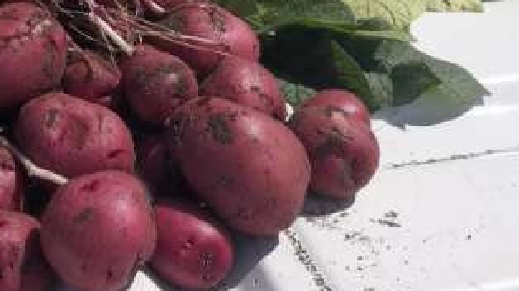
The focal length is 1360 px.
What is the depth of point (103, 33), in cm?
94.8
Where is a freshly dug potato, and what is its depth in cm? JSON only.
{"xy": [240, 164], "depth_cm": 85.7}
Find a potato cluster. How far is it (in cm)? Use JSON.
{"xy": [68, 139], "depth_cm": 87.5}
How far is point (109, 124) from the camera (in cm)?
88.9
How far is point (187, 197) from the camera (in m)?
0.902
